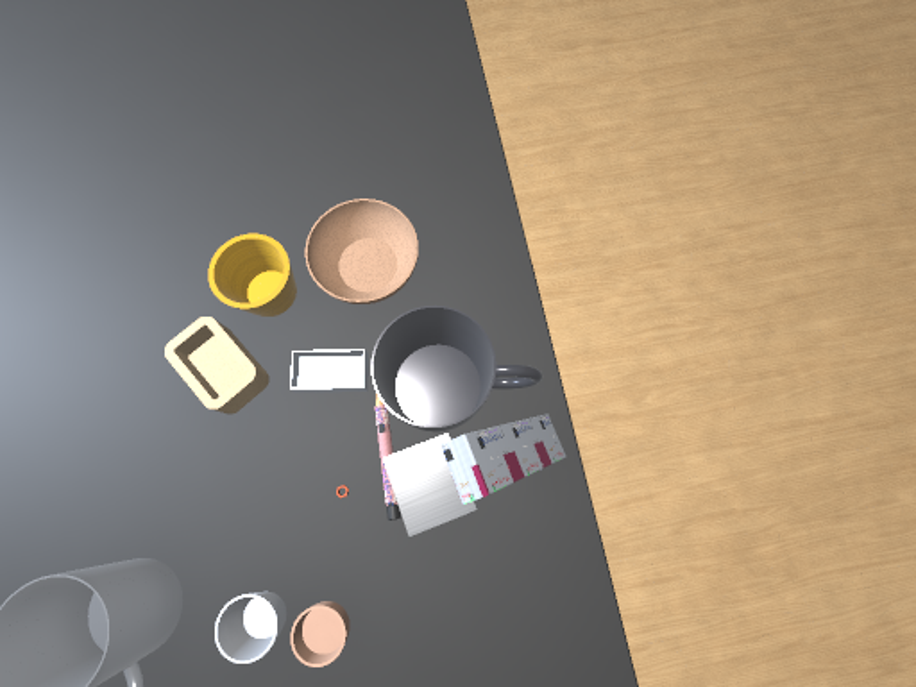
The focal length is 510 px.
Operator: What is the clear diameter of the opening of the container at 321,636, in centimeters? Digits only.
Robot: 4
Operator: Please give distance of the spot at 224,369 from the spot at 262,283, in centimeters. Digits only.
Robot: 9
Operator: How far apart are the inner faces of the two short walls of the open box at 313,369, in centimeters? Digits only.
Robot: 6
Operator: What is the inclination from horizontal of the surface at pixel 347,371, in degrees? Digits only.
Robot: 0
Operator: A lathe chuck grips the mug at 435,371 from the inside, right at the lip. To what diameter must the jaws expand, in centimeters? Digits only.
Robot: 9
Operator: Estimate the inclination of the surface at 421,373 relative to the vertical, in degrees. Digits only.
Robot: 90
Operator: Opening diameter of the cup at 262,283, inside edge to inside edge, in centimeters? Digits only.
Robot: 6
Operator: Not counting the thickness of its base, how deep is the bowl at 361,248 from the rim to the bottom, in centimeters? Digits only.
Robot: 4
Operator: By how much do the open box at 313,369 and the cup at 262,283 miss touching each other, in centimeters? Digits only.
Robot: 4
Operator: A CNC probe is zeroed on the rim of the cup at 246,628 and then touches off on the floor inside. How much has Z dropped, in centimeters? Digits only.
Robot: 4
